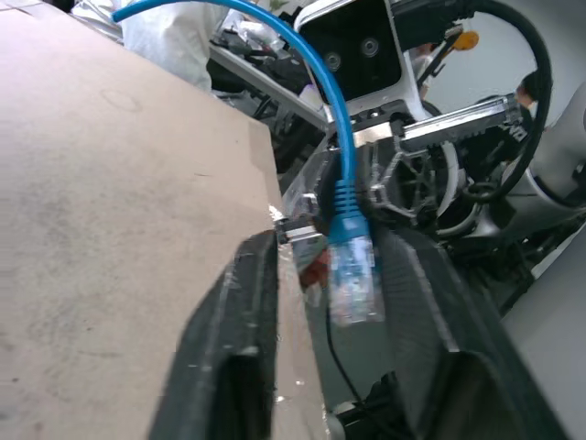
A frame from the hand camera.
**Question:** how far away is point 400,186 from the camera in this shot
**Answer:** 10.5 cm

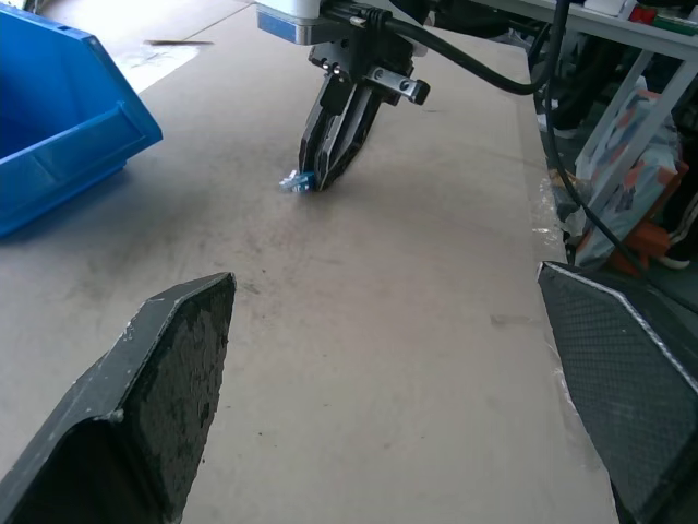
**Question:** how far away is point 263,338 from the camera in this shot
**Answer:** 18.6 cm

